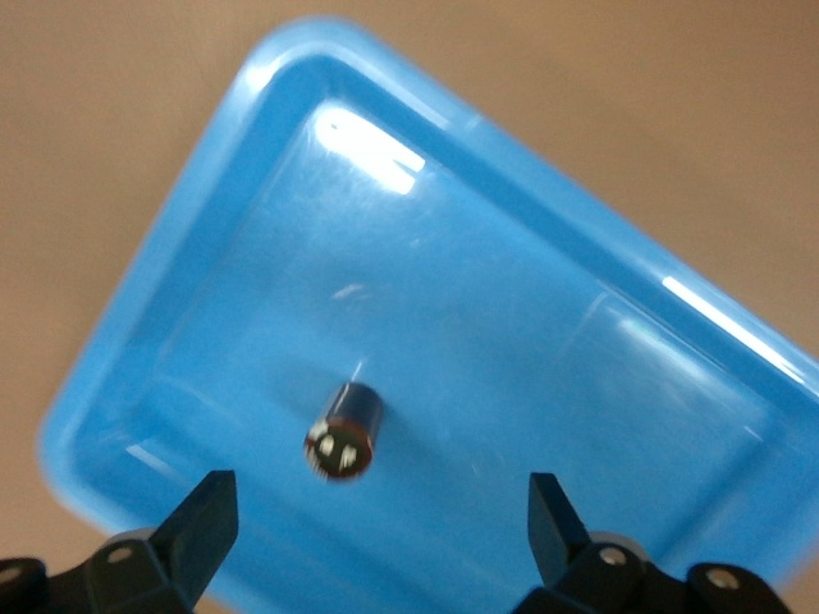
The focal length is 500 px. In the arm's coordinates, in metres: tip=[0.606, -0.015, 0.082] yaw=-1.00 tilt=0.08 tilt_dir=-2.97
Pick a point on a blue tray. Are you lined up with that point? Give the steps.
Blue tray: pixel (512, 321)
Going straight down, the gripper lands at: (399, 404)
Offset right in the image ≈ 0.056 m
Offset up in the image ≈ 0.043 m
Image right, in the arm's axes = (cos(yaw), sin(yaw)) = (cos(-1.00), sin(-1.00)) = (0.540, -0.841)
Image up, in the arm's axes = (-sin(yaw), cos(yaw)) = (0.841, 0.540)
Move = offset right * image right + offset up * image up = 0.056 * (0.540, -0.841) + 0.043 * (0.841, 0.540) = (0.066, -0.024) m
Goal = tip + move = (0.606, -0.015) + (0.066, -0.024) = (0.672, -0.039) m
Distance to move = sqrt(0.066^2 + (-0.024)^2) = 0.070 m
Lined up (within 0.02 m)? 0.070 >= 0.02, so no
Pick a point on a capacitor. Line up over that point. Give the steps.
Capacitor: pixel (346, 429)
Going straight down, the gripper lands at: (399, 404)
Offset right in the image ≈ -0.020 m
Offset up in the image ≈ 0.006 m, ignoring height (the point only appears below the landing spot because of the viewpoint)
Image right, in the arm's axes = (cos(yaw), sin(yaw)) = (cos(-1.00), sin(-1.00)) = (0.540, -0.841)
Image up, in the arm's axes = (-sin(yaw), cos(yaw)) = (0.841, 0.540)
Move = offset right * image right + offset up * image up = -0.020 * (0.540, -0.841) + 0.006 * (0.841, 0.540) = (-0.006, 0.020) m
Goal = tip + move = (0.606, -0.015) + (-0.006, 0.020) = (0.600, 0.005) m
Distance to move = sqrt((-0.006)^2 + 0.020^2) = 0.021 m
Lined up to begin with (within 0.02 m)? 0.021 >= 0.02, so no
